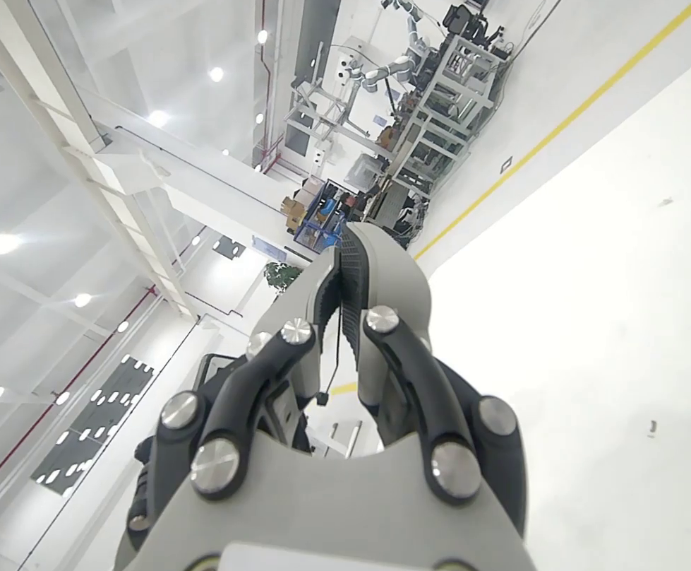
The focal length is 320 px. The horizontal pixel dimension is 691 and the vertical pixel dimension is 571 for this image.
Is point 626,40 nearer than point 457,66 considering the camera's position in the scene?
Yes

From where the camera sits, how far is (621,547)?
23.5cm

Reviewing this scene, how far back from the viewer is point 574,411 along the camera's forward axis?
0.990 feet

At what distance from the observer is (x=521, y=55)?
3.37m

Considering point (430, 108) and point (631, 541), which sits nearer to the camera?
point (631, 541)

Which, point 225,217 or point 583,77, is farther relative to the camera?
point 225,217

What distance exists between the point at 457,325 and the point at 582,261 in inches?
9.12

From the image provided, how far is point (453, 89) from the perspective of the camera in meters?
3.49

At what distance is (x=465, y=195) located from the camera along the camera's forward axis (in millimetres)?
3050

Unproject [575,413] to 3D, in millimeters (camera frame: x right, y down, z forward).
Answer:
(202, 109, 300)

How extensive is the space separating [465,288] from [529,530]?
358mm

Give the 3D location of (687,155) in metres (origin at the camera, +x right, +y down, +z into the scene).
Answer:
(0.326, -0.126, 0.293)

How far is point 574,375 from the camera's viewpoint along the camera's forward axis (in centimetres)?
31.5

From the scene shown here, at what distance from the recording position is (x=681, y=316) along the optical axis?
25.0cm

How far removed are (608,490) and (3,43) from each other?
735.5 centimetres

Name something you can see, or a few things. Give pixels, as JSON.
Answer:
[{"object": "thin black zip tie", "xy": [339, 336]}]

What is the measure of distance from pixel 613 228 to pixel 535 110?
110.59 inches

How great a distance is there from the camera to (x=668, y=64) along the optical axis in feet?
4.43
